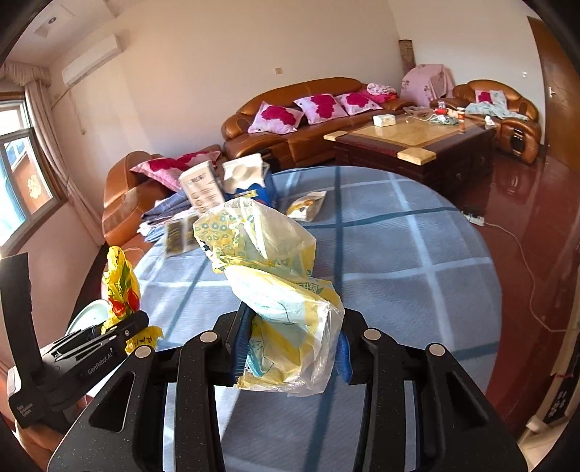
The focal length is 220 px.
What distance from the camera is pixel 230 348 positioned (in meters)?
0.072

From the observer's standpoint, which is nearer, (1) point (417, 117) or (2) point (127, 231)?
(2) point (127, 231)

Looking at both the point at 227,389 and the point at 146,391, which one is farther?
the point at 227,389

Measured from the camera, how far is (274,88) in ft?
7.729

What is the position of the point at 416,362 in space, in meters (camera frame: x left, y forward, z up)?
(-0.046, 0.061, -0.044)

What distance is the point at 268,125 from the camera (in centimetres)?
197.2

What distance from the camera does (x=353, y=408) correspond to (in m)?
0.132

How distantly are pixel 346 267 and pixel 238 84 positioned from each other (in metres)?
2.777

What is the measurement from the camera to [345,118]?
6.624 feet

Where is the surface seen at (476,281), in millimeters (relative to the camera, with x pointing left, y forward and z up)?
(-198, 168, -44)

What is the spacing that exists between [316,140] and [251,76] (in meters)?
1.354

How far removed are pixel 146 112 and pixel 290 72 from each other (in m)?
1.834

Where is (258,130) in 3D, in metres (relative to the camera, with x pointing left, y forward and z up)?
(0.282, 2.015, 1.063)

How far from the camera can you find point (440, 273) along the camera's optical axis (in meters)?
0.197

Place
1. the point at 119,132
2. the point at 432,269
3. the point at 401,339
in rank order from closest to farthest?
the point at 401,339 → the point at 432,269 → the point at 119,132

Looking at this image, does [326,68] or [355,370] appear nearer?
[355,370]

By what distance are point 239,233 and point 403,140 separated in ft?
4.011

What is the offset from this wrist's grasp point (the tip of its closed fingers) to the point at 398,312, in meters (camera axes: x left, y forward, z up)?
(-0.105, 0.058, -0.034)

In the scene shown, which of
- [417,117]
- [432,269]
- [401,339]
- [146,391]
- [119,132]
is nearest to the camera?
[146,391]

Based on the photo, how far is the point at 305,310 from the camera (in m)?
0.086

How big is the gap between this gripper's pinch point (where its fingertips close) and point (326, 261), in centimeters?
15.3

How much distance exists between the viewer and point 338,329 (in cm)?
8.2

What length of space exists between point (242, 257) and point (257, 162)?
289 millimetres

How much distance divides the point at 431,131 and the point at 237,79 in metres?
2.235

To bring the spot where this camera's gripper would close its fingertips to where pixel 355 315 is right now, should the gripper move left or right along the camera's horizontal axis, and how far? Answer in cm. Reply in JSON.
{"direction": "right", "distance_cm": 2.9}

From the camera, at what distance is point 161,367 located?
2.38 inches

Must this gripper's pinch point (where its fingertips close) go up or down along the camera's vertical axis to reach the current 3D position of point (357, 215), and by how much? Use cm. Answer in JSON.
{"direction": "up", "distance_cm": 7.0}
